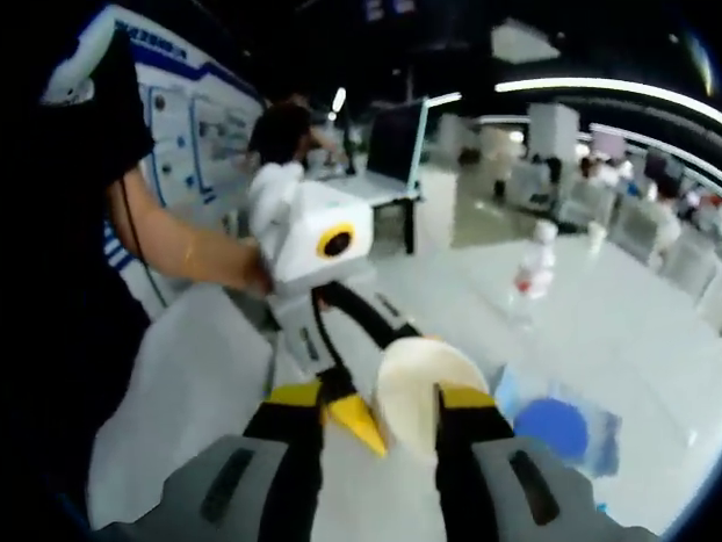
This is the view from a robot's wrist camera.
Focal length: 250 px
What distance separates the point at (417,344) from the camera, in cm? That's 13.7 cm.
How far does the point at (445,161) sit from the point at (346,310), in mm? 5444 mm
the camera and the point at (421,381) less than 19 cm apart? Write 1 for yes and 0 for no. 1
